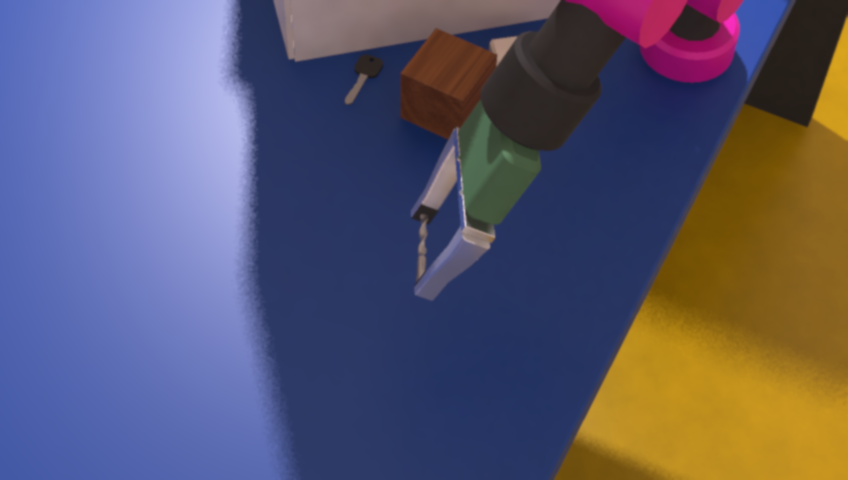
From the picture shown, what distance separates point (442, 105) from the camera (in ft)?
3.888

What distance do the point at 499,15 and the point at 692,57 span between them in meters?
0.164

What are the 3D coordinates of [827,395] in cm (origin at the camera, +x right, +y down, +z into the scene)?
(49.1, 18.9, 187.7)

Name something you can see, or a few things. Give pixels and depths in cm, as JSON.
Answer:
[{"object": "cube", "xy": [444, 82], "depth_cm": 117.7}]

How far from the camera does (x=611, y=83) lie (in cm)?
125.1

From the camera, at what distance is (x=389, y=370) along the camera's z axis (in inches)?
43.06

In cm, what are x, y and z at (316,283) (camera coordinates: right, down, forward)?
(-7.9, 3.2, 113.5)

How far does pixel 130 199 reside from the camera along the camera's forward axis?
1.176m

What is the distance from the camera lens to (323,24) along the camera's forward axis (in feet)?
4.042

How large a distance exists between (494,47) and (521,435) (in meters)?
0.345

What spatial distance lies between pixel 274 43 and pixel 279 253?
210mm

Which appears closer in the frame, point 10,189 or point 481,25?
point 10,189

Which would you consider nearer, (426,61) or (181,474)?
(181,474)

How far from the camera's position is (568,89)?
0.925 m

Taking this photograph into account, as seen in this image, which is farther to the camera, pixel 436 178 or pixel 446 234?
pixel 446 234

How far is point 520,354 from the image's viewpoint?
1103 mm

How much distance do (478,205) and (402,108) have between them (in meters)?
0.271

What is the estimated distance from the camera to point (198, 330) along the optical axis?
3.642ft
